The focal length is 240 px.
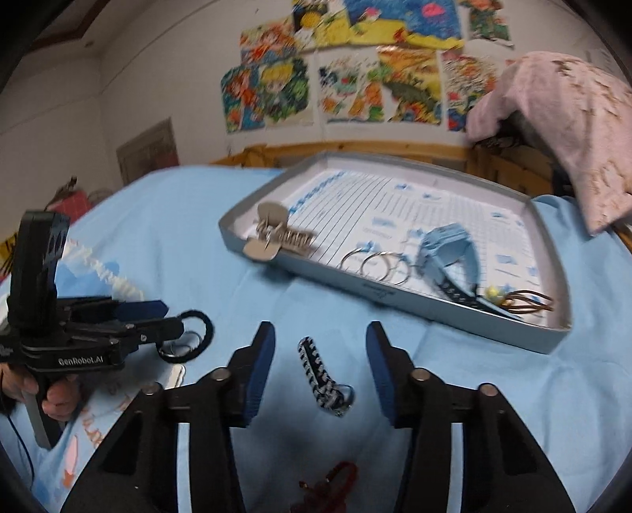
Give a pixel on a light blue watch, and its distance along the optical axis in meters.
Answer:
(450, 254), 0.192 meters

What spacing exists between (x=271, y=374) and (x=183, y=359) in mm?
79

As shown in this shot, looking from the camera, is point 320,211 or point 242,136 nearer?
point 320,211

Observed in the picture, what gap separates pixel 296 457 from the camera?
10.4cm

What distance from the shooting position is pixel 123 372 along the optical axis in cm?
14.7

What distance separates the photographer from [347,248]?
0.788 feet

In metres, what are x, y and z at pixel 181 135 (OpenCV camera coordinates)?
(-0.877, -0.841, 1.209)

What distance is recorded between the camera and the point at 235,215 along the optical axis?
26.7 centimetres

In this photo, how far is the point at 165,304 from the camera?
0.681 ft

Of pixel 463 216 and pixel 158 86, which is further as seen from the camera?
pixel 158 86

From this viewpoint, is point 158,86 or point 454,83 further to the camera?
point 158,86

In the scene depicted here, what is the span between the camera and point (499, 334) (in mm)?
136

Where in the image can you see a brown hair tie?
(529, 302)

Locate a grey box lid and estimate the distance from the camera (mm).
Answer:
[454, 315], 151 mm

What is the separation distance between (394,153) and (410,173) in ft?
2.242

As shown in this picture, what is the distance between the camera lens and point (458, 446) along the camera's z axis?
8.7cm

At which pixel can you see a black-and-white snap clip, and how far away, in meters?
(320,373), 0.140 meters

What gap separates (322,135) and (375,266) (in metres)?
0.993

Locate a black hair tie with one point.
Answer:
[207, 325]

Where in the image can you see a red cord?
(331, 483)

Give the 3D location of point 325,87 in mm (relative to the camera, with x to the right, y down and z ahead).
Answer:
(34, -796, 867)

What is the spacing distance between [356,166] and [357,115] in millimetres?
731

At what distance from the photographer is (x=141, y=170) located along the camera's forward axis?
4.865 ft
